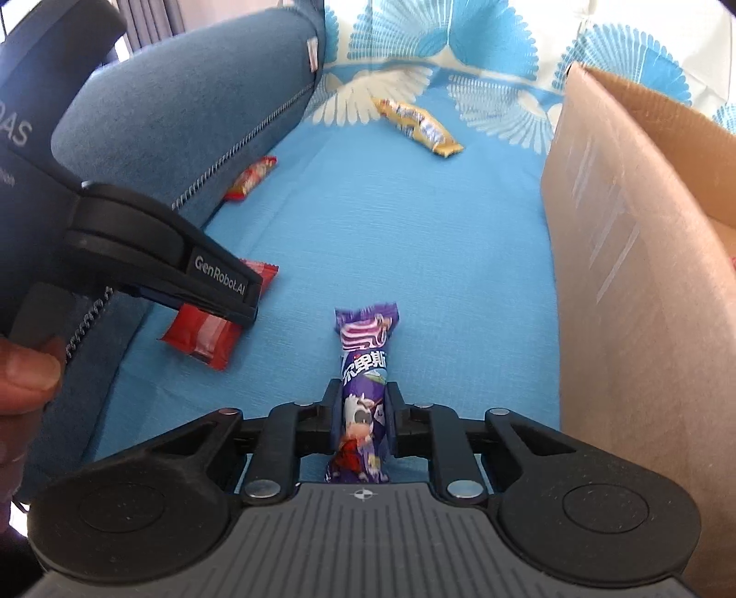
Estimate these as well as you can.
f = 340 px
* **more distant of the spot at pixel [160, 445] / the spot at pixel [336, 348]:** The spot at pixel [336, 348].
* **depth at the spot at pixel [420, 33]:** 0.336 m.
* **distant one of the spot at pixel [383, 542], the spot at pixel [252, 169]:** The spot at pixel [252, 169].
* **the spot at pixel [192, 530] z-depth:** 0.042 m.
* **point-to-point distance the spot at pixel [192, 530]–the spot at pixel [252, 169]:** 0.340 m.
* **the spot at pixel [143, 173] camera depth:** 0.199 m.
